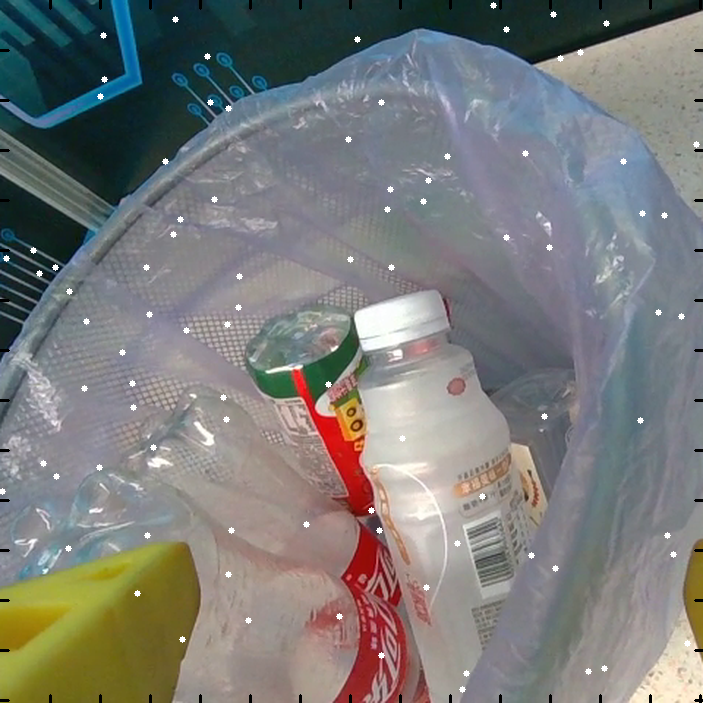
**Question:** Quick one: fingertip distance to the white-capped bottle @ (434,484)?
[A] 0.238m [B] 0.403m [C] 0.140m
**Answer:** [C] 0.140m

